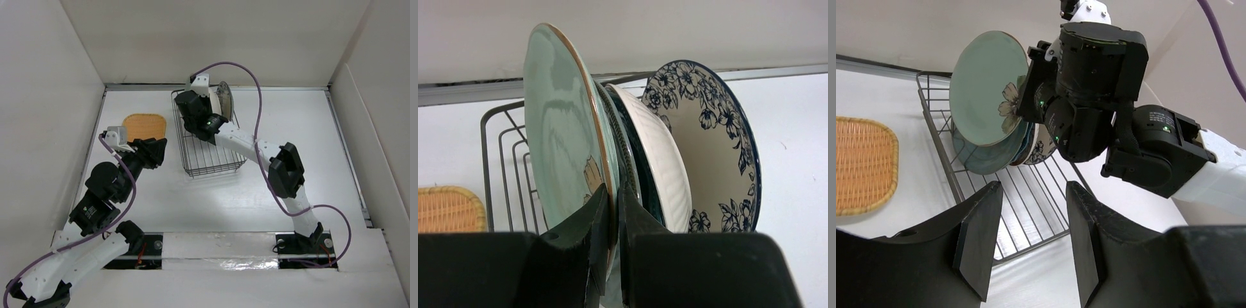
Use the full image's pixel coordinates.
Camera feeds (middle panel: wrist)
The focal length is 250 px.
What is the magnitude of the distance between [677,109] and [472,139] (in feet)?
1.094

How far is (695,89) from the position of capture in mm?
249

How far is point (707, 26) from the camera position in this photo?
43.3cm

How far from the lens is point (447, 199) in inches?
13.60

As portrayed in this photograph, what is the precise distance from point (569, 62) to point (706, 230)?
0.216 metres

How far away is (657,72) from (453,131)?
35.1 cm

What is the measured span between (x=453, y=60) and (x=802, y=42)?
2.109 ft

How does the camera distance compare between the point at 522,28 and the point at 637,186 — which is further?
the point at 522,28

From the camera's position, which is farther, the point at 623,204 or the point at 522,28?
the point at 522,28

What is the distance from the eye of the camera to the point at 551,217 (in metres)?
0.259

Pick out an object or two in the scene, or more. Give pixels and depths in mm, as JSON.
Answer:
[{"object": "pale mint plate", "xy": [562, 141], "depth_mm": 220}]

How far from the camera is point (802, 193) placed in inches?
15.55

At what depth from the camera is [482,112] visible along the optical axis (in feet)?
1.432

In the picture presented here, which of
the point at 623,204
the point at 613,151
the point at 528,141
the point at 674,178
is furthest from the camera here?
the point at 528,141

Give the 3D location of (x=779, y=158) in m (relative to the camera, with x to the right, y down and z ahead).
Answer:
(0.260, 0.004, 0.421)

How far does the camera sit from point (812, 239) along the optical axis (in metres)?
0.364

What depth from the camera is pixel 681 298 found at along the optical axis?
2.9 cm

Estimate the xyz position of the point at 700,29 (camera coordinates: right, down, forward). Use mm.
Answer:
(132, -218, 436)
